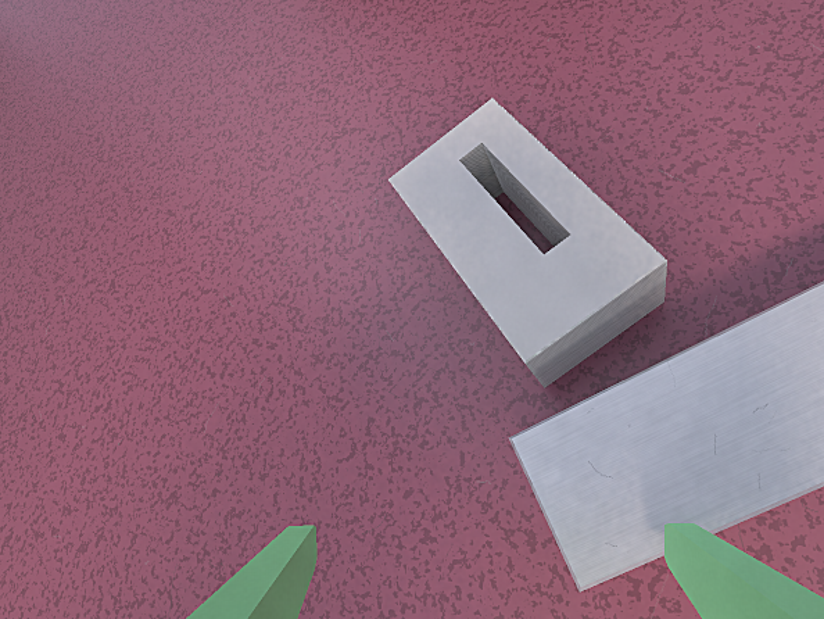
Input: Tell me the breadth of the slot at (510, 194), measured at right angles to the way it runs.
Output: 1 centimetre
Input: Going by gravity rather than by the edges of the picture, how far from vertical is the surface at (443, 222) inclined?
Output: 90°
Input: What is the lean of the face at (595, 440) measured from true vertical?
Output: 90°
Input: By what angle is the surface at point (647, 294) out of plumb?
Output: 0°
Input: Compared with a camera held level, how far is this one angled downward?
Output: 58°
